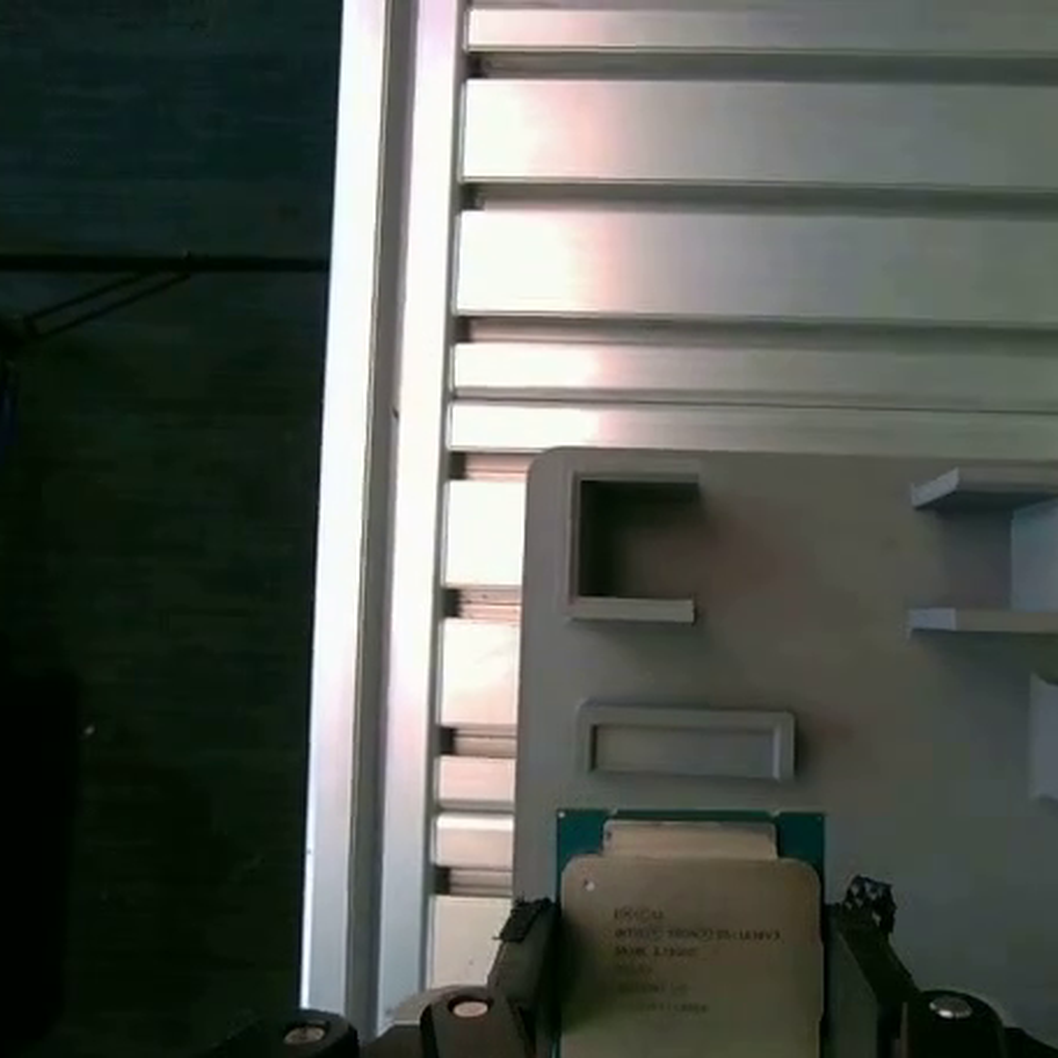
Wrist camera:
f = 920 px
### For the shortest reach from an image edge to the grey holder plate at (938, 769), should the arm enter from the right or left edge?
Right.

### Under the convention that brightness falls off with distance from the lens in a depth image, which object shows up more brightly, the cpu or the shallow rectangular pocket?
The cpu.

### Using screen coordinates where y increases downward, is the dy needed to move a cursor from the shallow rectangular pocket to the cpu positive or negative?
Positive.

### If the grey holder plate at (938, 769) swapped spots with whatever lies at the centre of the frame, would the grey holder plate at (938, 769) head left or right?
Left.

